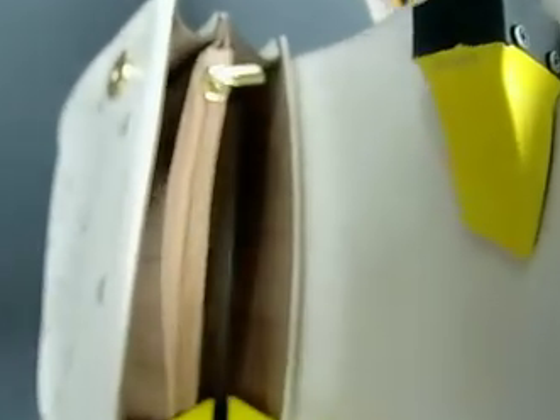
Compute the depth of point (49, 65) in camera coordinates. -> About 18.4 centimeters.
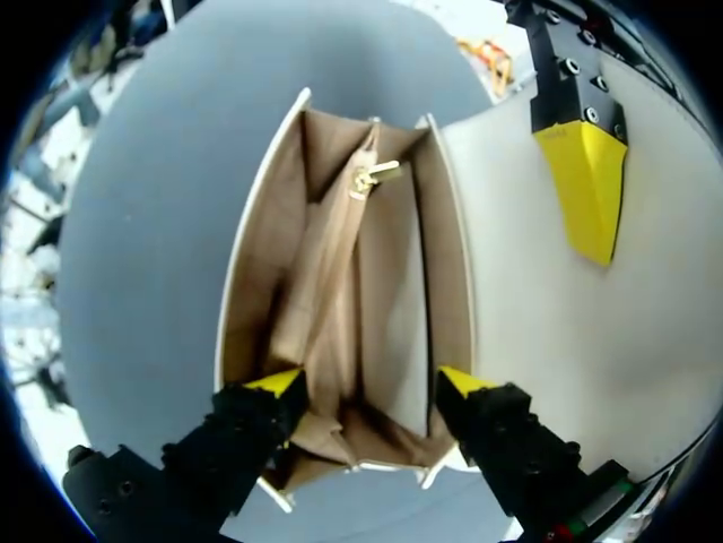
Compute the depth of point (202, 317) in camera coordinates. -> About 15.3 centimeters.
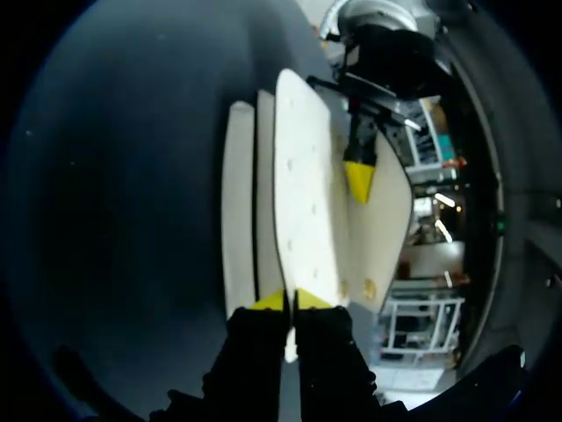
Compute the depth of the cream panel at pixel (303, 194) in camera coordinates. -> About 12.6 centimeters.
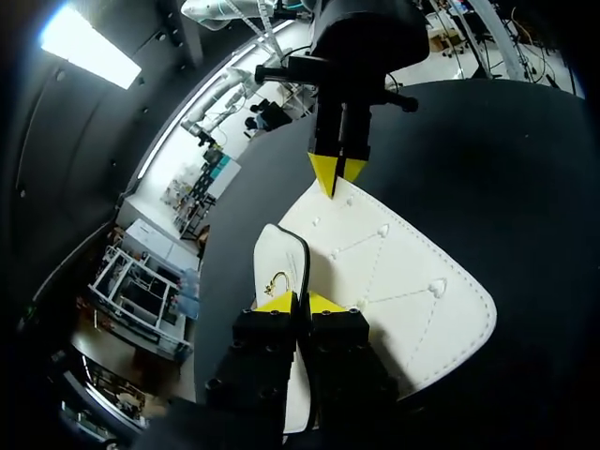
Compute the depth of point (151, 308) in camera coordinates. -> About 251.5 centimeters.
